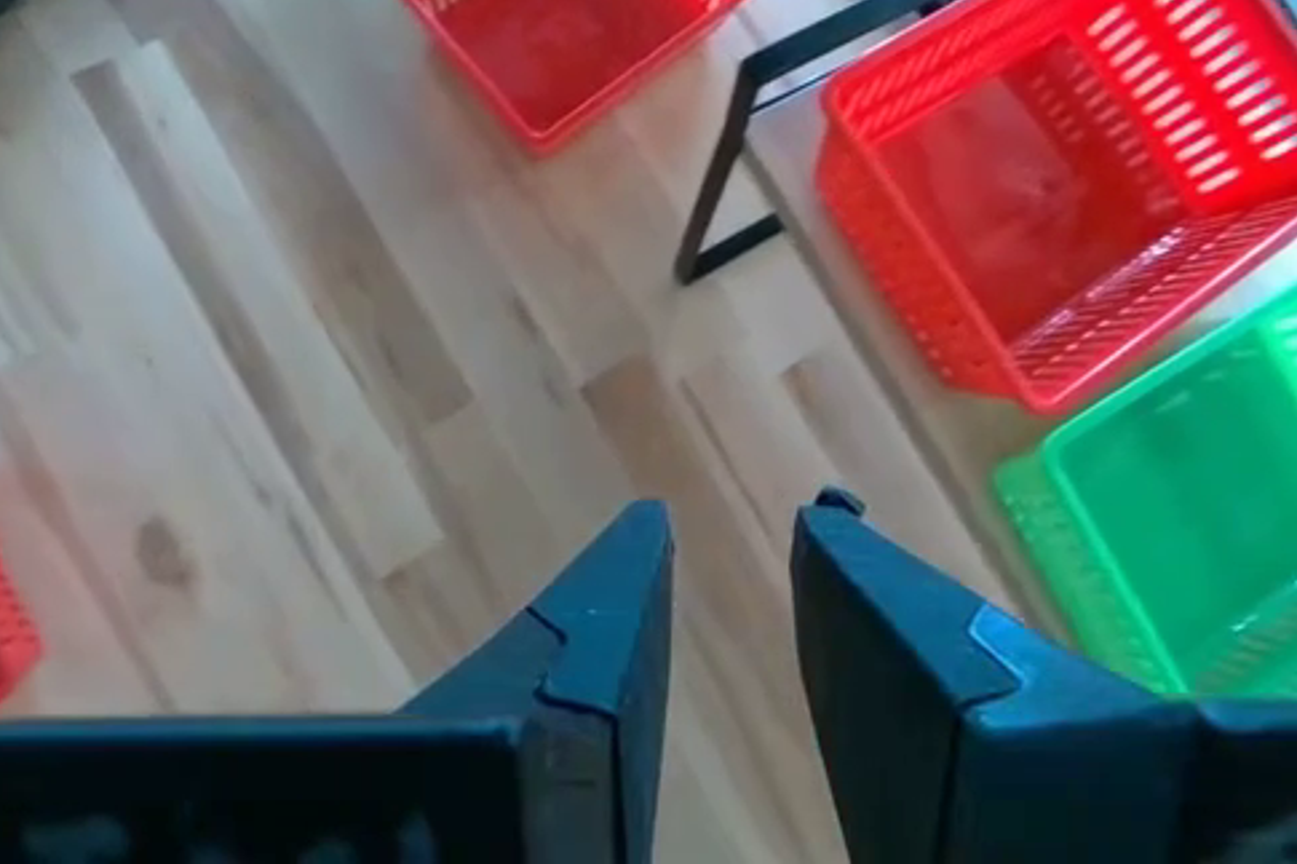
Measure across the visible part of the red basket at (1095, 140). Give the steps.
Physical size ≈ 15.6 cm
Edges: (883, 291), (1283, 13)
Apparent size = sqrt((1283 - 883)^2 + (291 - 13)^2) = 487 px
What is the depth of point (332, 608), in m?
0.39
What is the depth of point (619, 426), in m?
0.43
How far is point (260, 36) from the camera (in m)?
0.43
